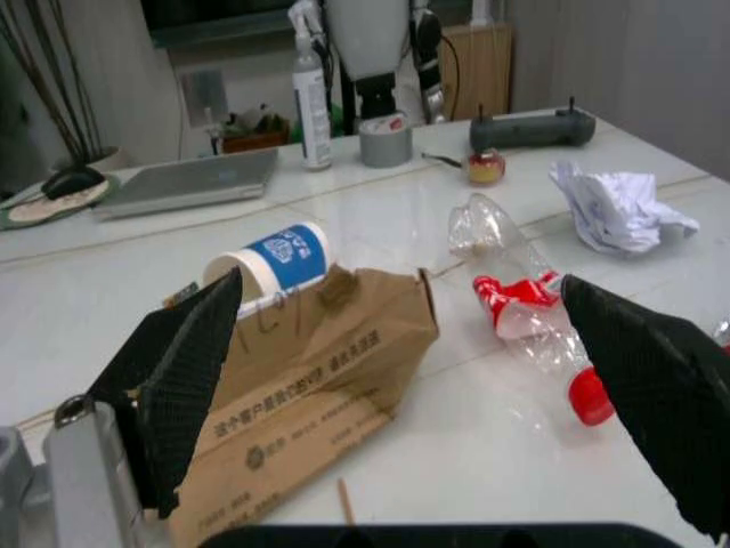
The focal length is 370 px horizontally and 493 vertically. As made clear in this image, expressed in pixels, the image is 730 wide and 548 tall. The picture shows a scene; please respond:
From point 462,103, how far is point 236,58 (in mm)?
1383

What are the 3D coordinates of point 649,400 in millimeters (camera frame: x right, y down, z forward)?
(67, 21, 84)

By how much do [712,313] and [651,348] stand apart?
0.352m

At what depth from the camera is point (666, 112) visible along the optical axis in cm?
83.3

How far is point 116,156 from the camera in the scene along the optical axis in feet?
7.213

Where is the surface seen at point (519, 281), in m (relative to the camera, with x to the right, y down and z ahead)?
(0.151, 0.003, 0.347)

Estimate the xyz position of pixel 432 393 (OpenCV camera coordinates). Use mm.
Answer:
(59, 71, 301)

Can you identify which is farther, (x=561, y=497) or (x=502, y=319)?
(x=502, y=319)

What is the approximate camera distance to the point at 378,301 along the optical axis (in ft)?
0.866

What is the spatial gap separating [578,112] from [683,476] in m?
0.697

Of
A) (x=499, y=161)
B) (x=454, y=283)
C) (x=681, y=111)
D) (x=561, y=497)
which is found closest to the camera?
(x=561, y=497)

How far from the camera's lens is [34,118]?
7.794ft

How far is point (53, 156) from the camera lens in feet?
8.093

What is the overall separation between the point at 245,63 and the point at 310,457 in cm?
239.6

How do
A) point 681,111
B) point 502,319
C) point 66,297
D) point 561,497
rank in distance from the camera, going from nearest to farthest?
point 561,497 → point 502,319 → point 66,297 → point 681,111

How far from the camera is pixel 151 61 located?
2.243 metres

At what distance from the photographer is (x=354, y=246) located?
48.4cm

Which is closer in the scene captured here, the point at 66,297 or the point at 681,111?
the point at 66,297

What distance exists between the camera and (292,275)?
1.140ft

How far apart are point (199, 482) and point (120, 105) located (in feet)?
8.826

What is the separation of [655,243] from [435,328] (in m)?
0.288

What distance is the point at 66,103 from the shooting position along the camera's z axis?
6.907 ft

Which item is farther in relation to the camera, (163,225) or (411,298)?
(163,225)
